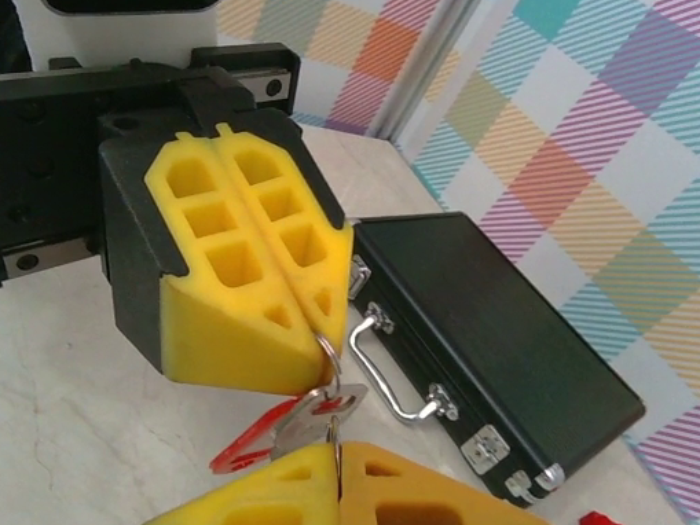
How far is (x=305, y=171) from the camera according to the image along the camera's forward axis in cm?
13.9

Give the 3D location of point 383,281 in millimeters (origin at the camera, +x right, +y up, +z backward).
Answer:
(30, -17, -503)

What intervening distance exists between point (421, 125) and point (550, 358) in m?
0.507

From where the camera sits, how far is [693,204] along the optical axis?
0.585 metres

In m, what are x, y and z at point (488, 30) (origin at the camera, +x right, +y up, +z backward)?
(0.203, 0.339, -0.802)

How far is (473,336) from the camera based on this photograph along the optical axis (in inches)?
19.14

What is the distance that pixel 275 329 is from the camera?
11.3cm

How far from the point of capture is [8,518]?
0.908ft

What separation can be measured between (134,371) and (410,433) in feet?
0.752

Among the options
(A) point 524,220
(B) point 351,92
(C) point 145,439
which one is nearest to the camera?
(C) point 145,439

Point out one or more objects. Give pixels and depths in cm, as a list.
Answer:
- key (311, 422): 12.3 cm

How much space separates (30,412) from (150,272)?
0.900 feet

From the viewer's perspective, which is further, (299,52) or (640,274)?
(299,52)

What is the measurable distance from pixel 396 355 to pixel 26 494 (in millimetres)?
311

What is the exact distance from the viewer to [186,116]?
13.7 centimetres

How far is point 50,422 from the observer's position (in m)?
0.323

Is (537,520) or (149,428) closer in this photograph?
(537,520)

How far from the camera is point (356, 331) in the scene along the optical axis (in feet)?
1.624
